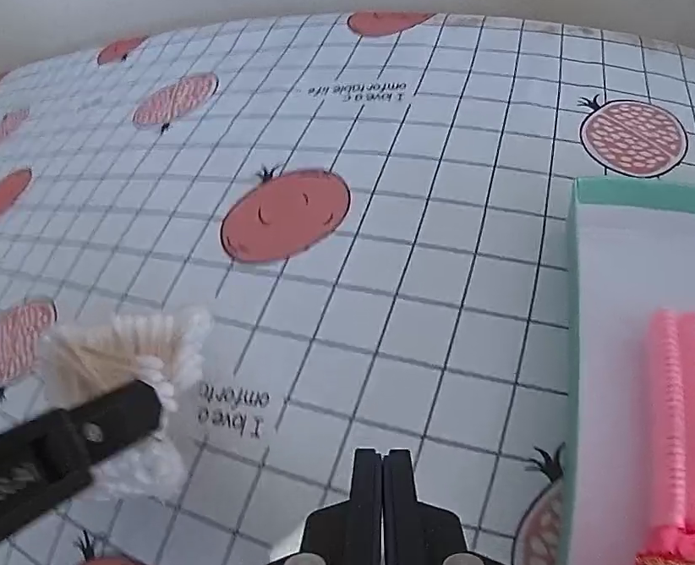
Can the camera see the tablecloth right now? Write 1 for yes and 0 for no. 1
